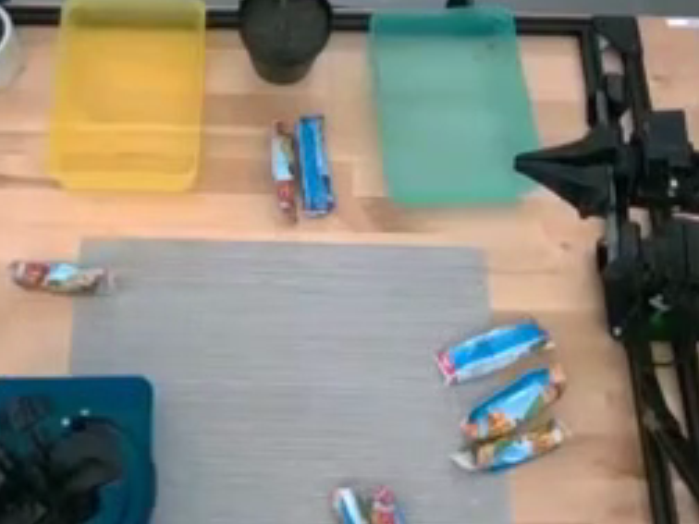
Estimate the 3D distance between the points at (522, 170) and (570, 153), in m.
0.042
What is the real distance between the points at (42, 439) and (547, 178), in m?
0.519
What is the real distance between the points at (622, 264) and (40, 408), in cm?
52.7
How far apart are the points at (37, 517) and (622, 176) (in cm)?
55.5
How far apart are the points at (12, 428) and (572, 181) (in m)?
0.551
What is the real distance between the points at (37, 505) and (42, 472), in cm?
7.4
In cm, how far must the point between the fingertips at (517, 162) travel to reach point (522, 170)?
0.9
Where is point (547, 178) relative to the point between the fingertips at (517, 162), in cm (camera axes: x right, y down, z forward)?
2.4, 1.5, -0.8
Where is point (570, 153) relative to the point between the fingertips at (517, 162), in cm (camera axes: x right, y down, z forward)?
4.3, -0.7, -1.1
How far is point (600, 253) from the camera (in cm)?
77.4
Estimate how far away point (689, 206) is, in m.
0.762
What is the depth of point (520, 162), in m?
0.778
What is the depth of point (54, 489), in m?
0.753
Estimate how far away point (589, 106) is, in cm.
83.8
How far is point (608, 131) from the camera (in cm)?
77.5
